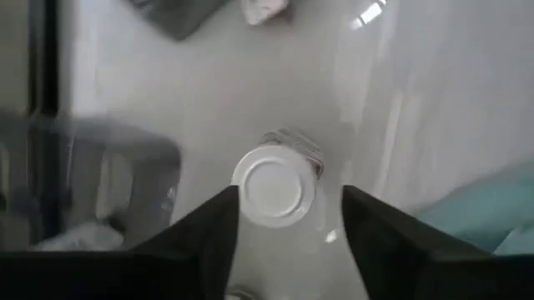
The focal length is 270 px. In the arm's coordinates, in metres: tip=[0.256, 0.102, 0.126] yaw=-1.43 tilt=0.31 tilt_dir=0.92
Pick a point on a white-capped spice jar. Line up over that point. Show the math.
White-capped spice jar: at (269, 185)
Spot straight below the gripper: (301, 184)
Offset right in the picture ~ -0.016 m
Offset up in the picture ~ -0.001 m
Picture right, in the arm's axes = (cos(yaw), sin(yaw)) = (cos(-1.43), sin(-1.43)) = (0.140, -0.990)
Picture up, in the arm's axes = (-sin(yaw), cos(yaw)) = (0.990, 0.140)
Move = offset right * picture right + offset up * picture up = -0.016 * (0.140, -0.990) + (-0.001) * (0.990, 0.140) = (-0.003, 0.016) m
Goal = tip + move = (0.256, 0.102) + (-0.003, 0.016) = (0.253, 0.118) m
Length of the move = sqrt((-0.003)**2 + 0.016**2) = 0.016 m
Lined up to begin with (within 0.02 m)? 0.016 < 0.02, so yes
